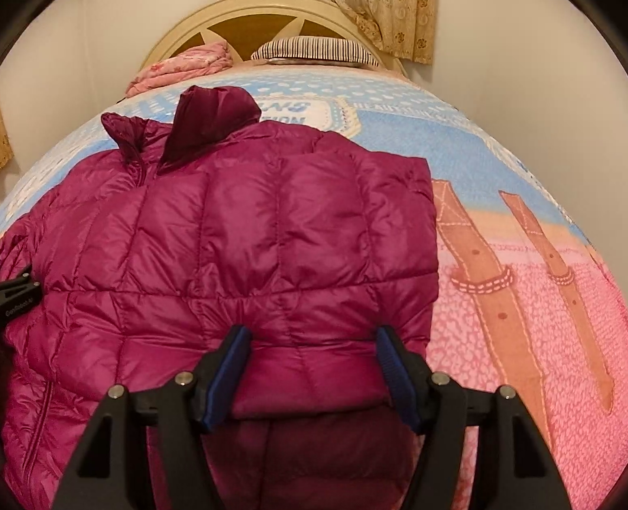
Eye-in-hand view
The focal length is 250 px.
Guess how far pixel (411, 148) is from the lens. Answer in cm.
28 centimeters
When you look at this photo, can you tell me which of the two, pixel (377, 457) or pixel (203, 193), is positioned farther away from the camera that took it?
pixel (203, 193)
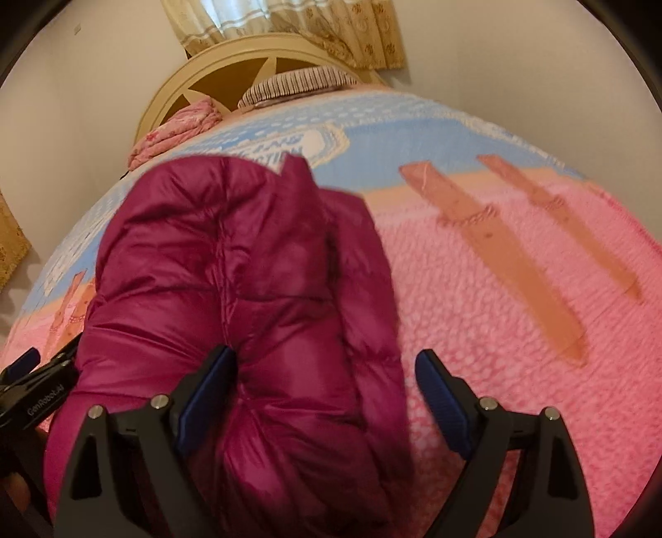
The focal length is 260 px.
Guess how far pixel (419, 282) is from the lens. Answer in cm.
15 centimeters
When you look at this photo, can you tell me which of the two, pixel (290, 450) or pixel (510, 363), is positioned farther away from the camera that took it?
pixel (510, 363)
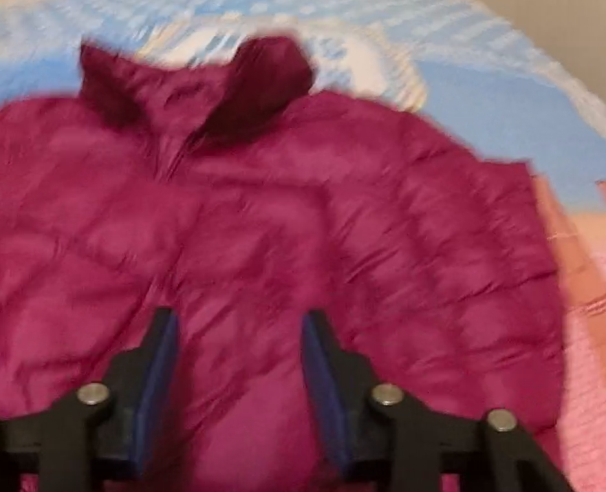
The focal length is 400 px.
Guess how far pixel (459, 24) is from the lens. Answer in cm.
59 centimeters
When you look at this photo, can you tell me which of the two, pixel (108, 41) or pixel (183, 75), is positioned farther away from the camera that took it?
pixel (108, 41)
